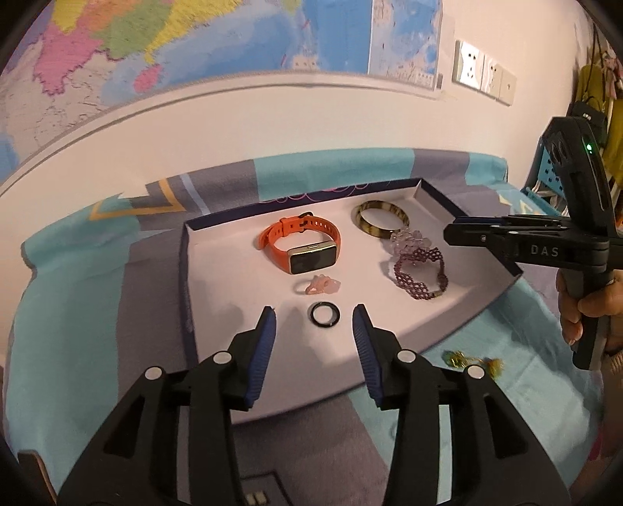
Can you tell how far the orange watch seen at <301, 249> is from the camera? [inches] Format: JSON
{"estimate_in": 7.6}
i need the depth for the tray seen at <186, 273>
[inches] Format: JSON
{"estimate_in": 6.9}
How far do you reckon the tray seen at <186, 273> is from the orange watch seen at <301, 249>? [inches] Format: JSON
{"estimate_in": 3.8}
From where this photo was taken, how far away is the spot at pixel <476, 204>? [inches] Format: JSON
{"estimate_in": 12.3}
For the spot at pixel <303, 346> and the spot at pixel <495, 139>, which is farther from the camera? Format: JSON
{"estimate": "spot at pixel <495, 139>"}
Which has the lower depth value, the spot at pixel <287, 296> or the spot at pixel <138, 241>? Format: JSON
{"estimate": "spot at pixel <287, 296>"}
I need the actual distance from the spot at pixel <138, 241> to the spot at pixel <303, 346>, not the on-screen one. [inches] Format: JSON
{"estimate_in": 8.9}
What is the distance between the camera and the spot at pixel <151, 114>? [inches] Format: JSON
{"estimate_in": 7.7}
